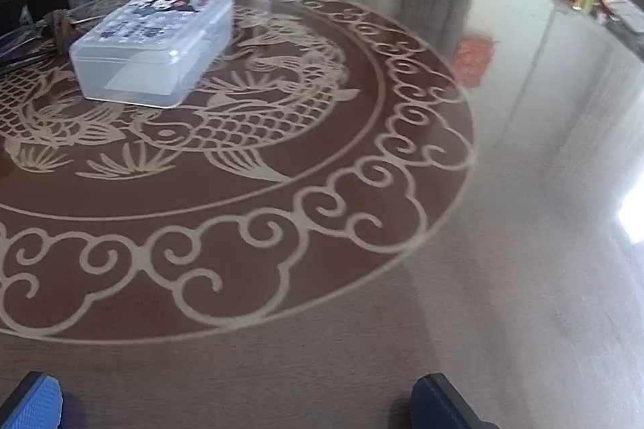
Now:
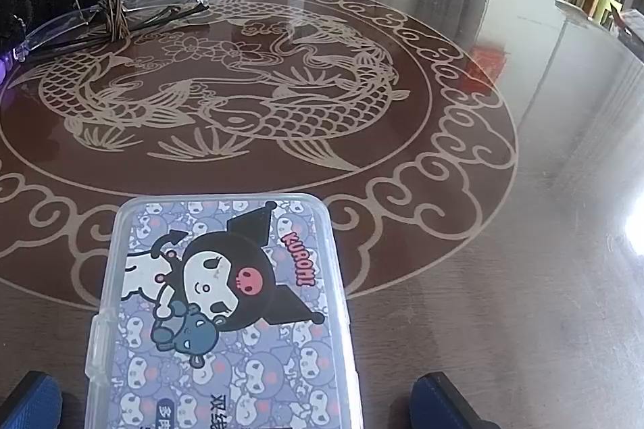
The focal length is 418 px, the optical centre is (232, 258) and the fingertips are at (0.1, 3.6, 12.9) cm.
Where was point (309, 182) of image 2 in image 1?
[232, 196]
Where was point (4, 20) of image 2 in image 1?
out of view
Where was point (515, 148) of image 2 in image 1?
[474, 146]
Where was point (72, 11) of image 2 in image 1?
[20, 27]
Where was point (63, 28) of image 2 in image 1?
[13, 45]
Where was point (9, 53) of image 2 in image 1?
out of view
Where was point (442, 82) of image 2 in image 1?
[396, 78]
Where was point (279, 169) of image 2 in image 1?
[202, 184]
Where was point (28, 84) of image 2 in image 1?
out of view
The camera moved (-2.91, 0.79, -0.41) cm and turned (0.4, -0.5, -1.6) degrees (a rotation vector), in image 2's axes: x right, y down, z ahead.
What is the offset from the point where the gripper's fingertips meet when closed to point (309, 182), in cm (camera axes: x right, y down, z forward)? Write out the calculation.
Match in image 1: (232, 196)
Lens distortion: small
Corrected for the turn = (232, 196) rotated by (-0.4, 0.5, 1.6) degrees = (237, 199)
Disparity in x = 237 - 309 = -72 px
Pixels from centre = 237 - 232 = 5 px
Depth = (focal length * move right - pixels from centre * move ahead) / disparity = (418 * (-2.91) - 5 * (-0.41)) / (-72) = (-1216.38 - (-2.05)) / (-72) = -1214.33 / (-72) = 16.9 cm
Right of the camera = (x - centre x) * depth / focal length = (309 - 232) * 16.9 / 418 = 3.1 cm
Down from the camera = (y - centre y) * depth / focal length = (182 - 258) * 16.9 / 418 = -3.1 cm
From the fingertips = (right, down, depth) - fingertips = (3.1, -3.1, 16.9) - (0.1, 3.6, 12.9) = (3.0, -6.7, 4.0) cm
Would closing now pinch that exact spot? no
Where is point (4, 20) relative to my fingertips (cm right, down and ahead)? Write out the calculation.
Match in image 1: out of view, so can't triangulate
Depth ≈ 18.2 cm
Right of the camera ≈ -12.9 cm
Down from the camera ≈ -13.5 cm
From the fingertips = (right, down, depth) - fingertips = (-12.9, -13.5, 18.2) - (0.1, 3.6, 12.9) = (-13.0, -17.1, 5.3) cm
Would closing now pinch that exact spot? no
